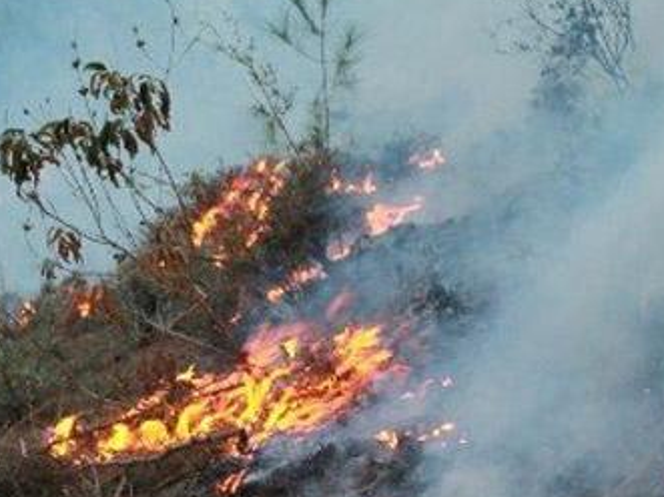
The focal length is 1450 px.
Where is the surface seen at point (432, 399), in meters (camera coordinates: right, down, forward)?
(0.38, 0.58, 5.56)

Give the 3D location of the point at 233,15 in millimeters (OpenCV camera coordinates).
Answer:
(-757, -1798, 11157)

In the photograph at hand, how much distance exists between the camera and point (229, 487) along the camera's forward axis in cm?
543

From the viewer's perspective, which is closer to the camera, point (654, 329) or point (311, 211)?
point (654, 329)

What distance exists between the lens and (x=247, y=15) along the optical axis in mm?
11165

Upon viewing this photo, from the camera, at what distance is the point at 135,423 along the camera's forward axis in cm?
604

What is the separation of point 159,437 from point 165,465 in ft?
1.09

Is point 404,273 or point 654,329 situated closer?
point 654,329

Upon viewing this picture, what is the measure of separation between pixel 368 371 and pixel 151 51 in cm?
625

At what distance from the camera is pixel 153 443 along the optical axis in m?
5.88

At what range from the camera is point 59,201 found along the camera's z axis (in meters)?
11.1

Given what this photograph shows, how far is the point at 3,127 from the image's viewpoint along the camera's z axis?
1192 centimetres

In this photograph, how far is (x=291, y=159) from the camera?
7.69 meters

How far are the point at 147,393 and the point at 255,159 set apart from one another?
242 cm

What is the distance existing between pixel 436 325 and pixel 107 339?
2044mm

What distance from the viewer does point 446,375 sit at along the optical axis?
223 inches

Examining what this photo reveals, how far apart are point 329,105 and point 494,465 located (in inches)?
170

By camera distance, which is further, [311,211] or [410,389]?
[311,211]

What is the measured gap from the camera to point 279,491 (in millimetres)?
5331

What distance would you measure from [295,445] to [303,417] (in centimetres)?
26

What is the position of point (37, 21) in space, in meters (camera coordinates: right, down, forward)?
(-2.45, -1.89, 12.03)
